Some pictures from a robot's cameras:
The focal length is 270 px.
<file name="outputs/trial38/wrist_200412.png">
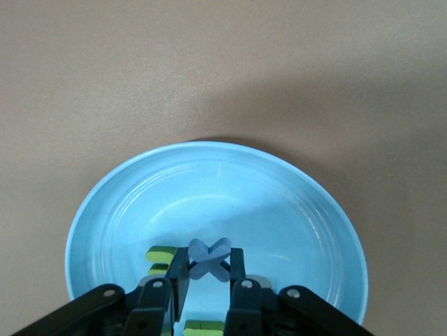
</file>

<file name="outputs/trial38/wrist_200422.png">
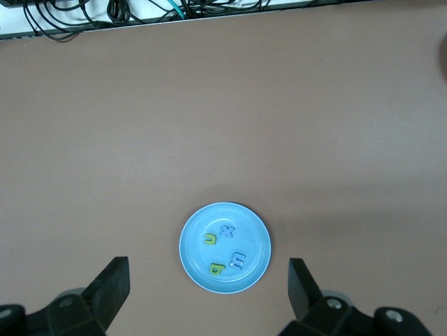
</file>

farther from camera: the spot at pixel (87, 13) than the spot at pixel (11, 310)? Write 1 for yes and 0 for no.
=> 1
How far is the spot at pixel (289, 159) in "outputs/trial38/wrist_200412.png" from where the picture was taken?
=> about 178 mm
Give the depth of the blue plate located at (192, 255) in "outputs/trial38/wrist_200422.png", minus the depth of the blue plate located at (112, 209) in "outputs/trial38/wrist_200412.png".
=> 418 mm
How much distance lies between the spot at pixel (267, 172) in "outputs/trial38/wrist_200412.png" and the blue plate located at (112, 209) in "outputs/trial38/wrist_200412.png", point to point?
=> about 109 mm
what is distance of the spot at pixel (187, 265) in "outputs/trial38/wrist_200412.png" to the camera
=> about 149 mm
